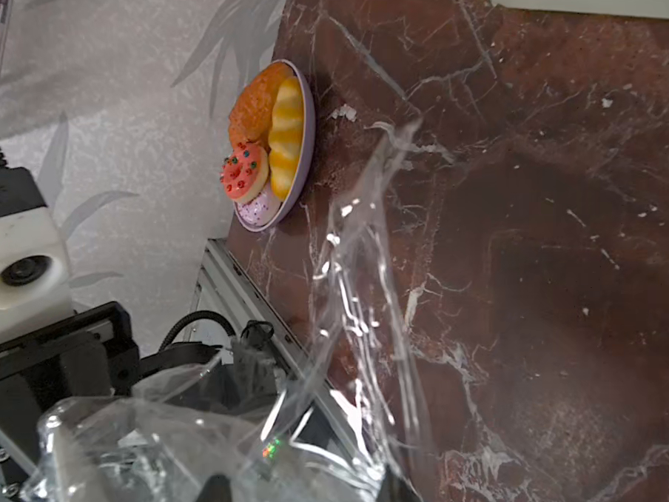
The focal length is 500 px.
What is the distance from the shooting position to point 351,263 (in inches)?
19.26

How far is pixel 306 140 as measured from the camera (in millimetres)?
528

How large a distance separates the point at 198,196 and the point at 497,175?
1.749 ft

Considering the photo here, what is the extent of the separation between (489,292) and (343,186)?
202mm

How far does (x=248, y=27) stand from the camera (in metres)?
0.711

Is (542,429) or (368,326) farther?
(368,326)

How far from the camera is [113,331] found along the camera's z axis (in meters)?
0.266

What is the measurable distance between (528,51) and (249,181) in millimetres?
320

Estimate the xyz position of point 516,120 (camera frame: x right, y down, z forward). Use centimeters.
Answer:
(12.4, -8.5, 34.9)

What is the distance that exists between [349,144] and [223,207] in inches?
14.10

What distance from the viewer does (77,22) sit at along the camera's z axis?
0.604 metres

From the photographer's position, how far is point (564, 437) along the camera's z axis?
0.311 m

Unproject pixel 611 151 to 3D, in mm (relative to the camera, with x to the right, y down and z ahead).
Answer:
(158, -55, 296)

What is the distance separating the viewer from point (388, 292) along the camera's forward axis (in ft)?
1.455

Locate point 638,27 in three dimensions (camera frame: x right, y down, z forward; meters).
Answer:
(0.171, -0.120, 0.288)

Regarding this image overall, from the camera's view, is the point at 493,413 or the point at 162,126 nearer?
the point at 493,413

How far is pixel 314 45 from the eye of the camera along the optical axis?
1.916ft

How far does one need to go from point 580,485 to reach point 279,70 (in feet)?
1.523

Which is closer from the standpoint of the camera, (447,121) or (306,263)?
(447,121)

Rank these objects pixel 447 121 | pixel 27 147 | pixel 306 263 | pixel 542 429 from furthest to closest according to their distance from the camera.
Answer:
1. pixel 27 147
2. pixel 306 263
3. pixel 447 121
4. pixel 542 429

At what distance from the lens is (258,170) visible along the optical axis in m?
0.561

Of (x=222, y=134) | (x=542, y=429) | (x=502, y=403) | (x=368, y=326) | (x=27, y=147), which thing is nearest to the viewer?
(x=542, y=429)

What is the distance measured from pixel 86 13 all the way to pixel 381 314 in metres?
0.519
